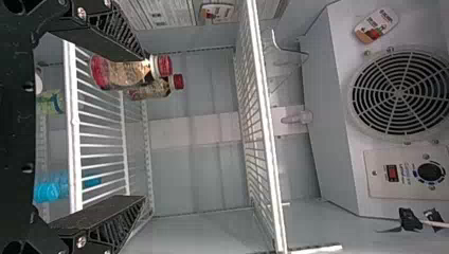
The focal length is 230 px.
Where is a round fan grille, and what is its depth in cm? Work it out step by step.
Pixel: (398, 94)
Endpoints: (398, 49), (398, 141)
Apparent size = 141 - 49 = 92 px
Physical size ≈ 17.4 cm
Distance = focal length · physical size / apparent size = 230 · 17.4 / 92 = 43.5 cm
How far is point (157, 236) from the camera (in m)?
0.494
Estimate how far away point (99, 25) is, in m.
0.132
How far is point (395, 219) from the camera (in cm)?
44.3
